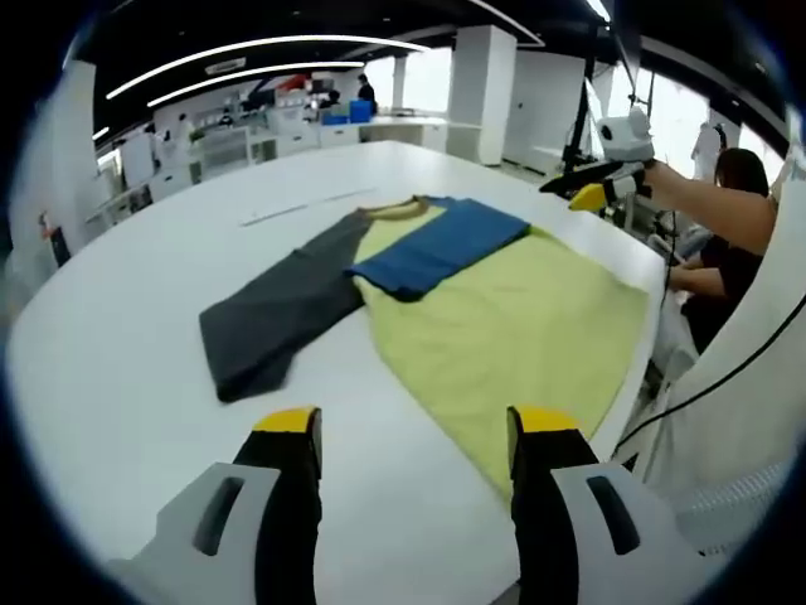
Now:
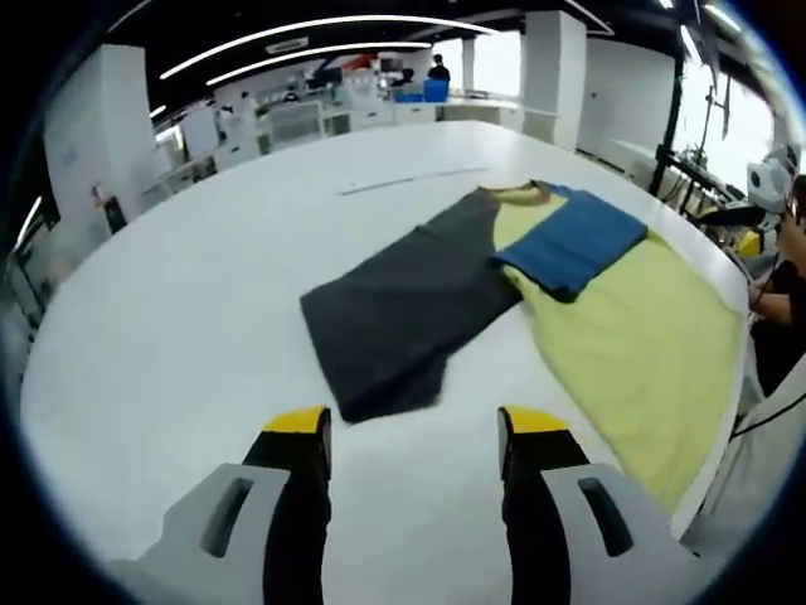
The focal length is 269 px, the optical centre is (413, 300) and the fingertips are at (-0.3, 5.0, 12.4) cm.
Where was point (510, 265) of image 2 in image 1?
[359, 275]
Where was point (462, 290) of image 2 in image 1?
[315, 299]
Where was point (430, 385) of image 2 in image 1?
[273, 375]
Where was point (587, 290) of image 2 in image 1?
[437, 289]
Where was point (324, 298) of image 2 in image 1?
[216, 313]
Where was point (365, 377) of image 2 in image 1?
[230, 371]
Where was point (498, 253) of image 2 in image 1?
[353, 266]
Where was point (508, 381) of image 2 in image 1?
[345, 369]
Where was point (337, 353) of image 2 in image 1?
[218, 355]
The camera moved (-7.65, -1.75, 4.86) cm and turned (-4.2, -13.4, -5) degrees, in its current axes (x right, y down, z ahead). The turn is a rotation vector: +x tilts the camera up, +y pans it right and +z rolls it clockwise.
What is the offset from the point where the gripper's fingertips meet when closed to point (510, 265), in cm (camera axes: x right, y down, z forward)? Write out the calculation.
In image 1: (359, 275)
Lens distortion: too large to triangulate
Estimated depth: about 23.9 cm
Right of the camera: about 9.1 cm
Down from the camera: about -3.3 cm
Offset = (right, down, depth) - fingertips = (9.1, -3.3, 23.9) - (-0.3, 5.0, 12.4) = (9.4, -8.3, 11.5) cm
If I closed now, would that point be between the fingertips? no
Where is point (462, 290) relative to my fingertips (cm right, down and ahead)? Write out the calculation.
In image 1: (315, 299)
Lens distortion: too large to triangulate
Estimated depth: about 22.5 cm
Right of the camera = (x - centre x) * depth / focal length = (462 - 413) * 22.5 / 269 = 4.1 cm
Down from the camera = (y - centre y) * depth / focal length = (290 - 300) * 22.5 / 269 = -0.8 cm
Offset = (right, down, depth) - fingertips = (4.1, -0.8, 22.5) - (-0.3, 5.0, 12.4) = (4.4, -5.8, 10.1) cm
If I closed now, would that point be between the fingertips? no
